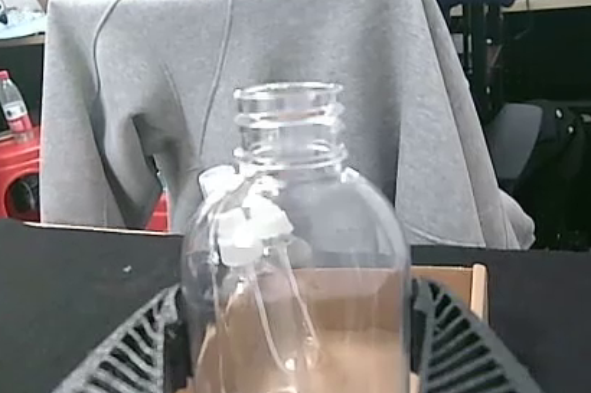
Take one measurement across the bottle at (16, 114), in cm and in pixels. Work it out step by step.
Physical size ~ 15.0 cm
Edges: (0, 70), (26, 141)
Size in the image = sqrt((26 - 0)**2 + (141 - 70)**2) = 76 px
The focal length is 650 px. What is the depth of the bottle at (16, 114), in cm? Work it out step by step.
Depth = focal length * physical size / size in the image = 650 * 15.0 / 76 = 128.3 cm
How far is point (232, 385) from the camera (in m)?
0.123
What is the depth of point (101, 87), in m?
0.690
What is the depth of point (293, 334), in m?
0.120
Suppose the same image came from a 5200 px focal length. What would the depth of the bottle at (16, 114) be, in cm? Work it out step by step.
Depth = focal length * physical size / size in the image = 5200 * 15.0 / 76 = 1026.3 cm
